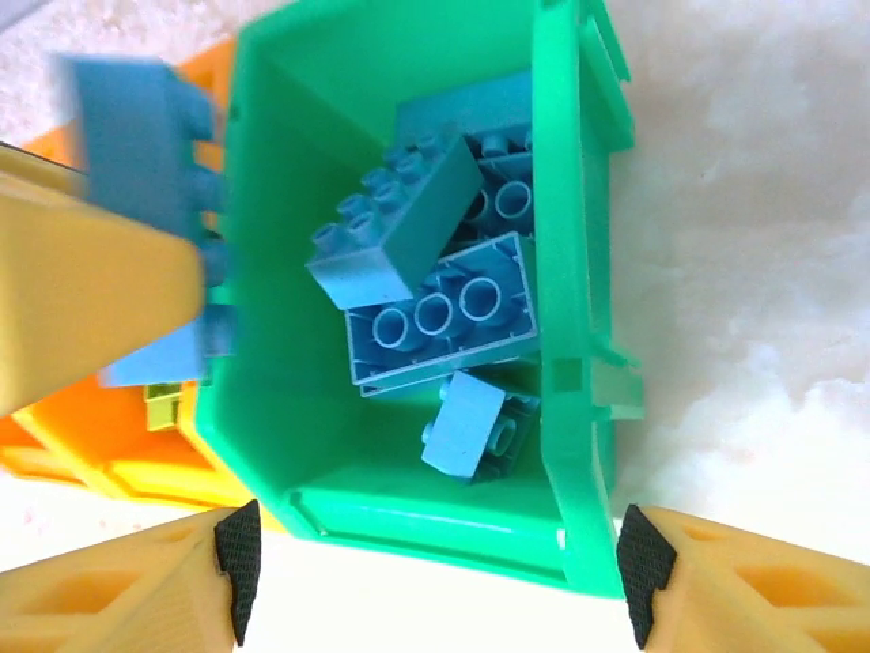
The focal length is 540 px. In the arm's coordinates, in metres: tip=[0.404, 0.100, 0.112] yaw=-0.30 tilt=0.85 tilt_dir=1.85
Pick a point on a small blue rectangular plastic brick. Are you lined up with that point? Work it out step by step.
Small blue rectangular plastic brick: pixel (469, 316)
Where the gripper would land, going straight down: (555, 506)
Offset right in the image ≈ -0.020 m
Offset up in the image ≈ 0.054 m
Image right, in the arm's axes = (cos(yaw), sin(yaw)) = (cos(-0.30), sin(-0.30)) = (0.955, -0.296)
Image up, in the arm's axes = (-sin(yaw), cos(yaw)) = (0.296, 0.955)
Move = offset right × image right + offset up × image up = -0.020 × (0.955, -0.296) + 0.054 × (0.296, 0.955) = (-0.003, 0.057) m
Target = tip + move = (0.404, 0.100) + (-0.003, 0.057) = (0.401, 0.157) m
Distance to move = √((-0.003)² + 0.057²) = 0.057 m
Lined up (within 0.02 m)? 0.057 ≥ 0.02, so no
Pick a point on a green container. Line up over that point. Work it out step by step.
Green container: pixel (328, 455)
Where the gripper would land, going straight down: (555, 506)
Offset right in the image ≈ -0.085 m
Offset up in the image ≈ 0.015 m
Image right, in the arm's axes = (cos(yaw), sin(yaw)) = (cos(-0.30), sin(-0.30)) = (0.955, -0.296)
Image up, in the arm's axes = (-sin(yaw), cos(yaw)) = (0.296, 0.955)
Move = offset right × image right + offset up × image up = -0.085 × (0.955, -0.296) + 0.015 × (0.296, 0.955) = (-0.077, 0.039) m
Target = tip + move = (0.404, 0.100) + (-0.077, 0.039) = (0.327, 0.139) m
Distance to move = √((-0.077)² + 0.039²) = 0.086 m
Already lined up (within 0.02 m)? 0.086 ≥ 0.02, so no
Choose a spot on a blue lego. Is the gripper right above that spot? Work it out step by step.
Blue lego: pixel (373, 259)
Where the gripper would land, going straight down: (555, 506)
Offset right in the image ≈ -0.035 m
Offset up in the image ≈ 0.067 m
Image right, in the arm's axes = (cos(yaw), sin(yaw)) = (cos(-0.30), sin(-0.30)) = (0.955, -0.296)
Image up, in the arm's axes = (-sin(yaw), cos(yaw)) = (0.296, 0.955)
Move = offset right × image right + offset up × image up = -0.035 × (0.955, -0.296) + 0.067 × (0.296, 0.955) = (-0.014, 0.074) m
Target = tip + move = (0.404, 0.100) + (-0.014, 0.074) = (0.390, 0.174) m
Distance to move = √((-0.014)² + 0.074²) = 0.075 m
Lined up (within 0.02 m)? 0.075 ≥ 0.02, so no
